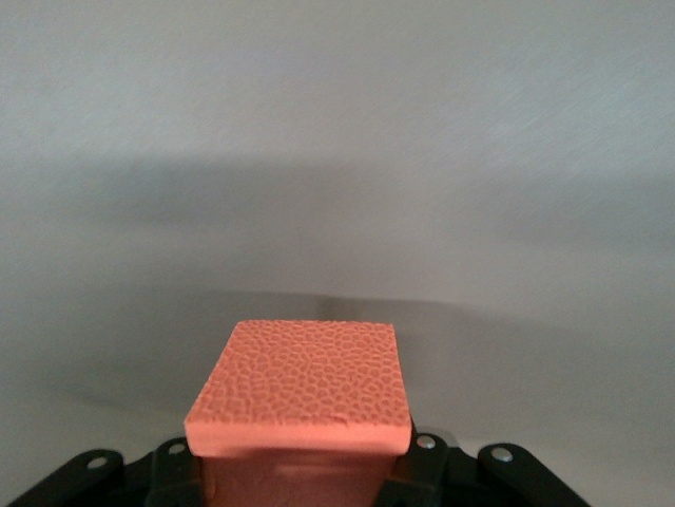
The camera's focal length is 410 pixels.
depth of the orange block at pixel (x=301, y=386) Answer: 12.2 cm
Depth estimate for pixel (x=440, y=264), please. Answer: 19.2 cm
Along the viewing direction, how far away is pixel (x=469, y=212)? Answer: 18.5 cm
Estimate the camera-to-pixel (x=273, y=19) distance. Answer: 17.6 cm
